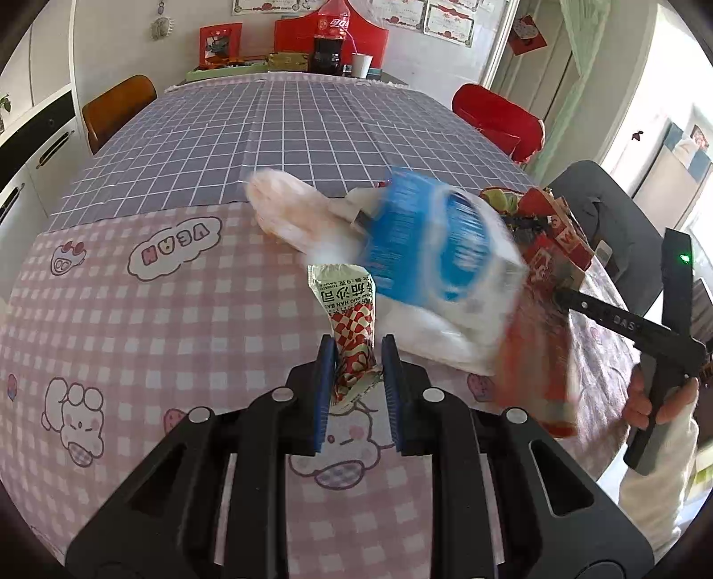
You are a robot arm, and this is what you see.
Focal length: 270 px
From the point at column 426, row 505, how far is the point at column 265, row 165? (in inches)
14.2 in
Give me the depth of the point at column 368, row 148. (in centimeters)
37.0 cm
